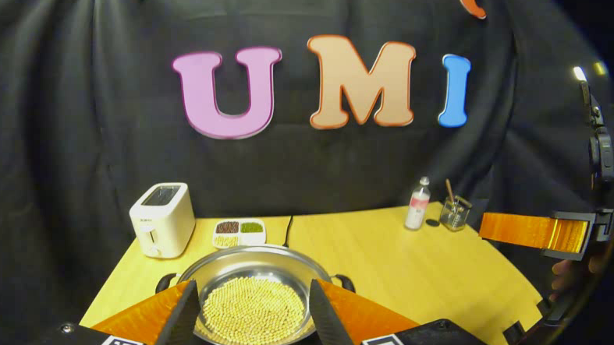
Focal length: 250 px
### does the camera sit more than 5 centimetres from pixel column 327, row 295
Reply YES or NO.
YES.

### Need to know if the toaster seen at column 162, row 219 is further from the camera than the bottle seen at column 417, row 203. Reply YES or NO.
NO.

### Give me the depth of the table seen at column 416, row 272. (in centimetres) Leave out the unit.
55

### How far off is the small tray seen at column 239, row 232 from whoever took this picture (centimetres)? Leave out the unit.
69

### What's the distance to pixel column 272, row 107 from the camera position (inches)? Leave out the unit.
26

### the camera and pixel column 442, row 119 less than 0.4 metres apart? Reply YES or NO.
NO.

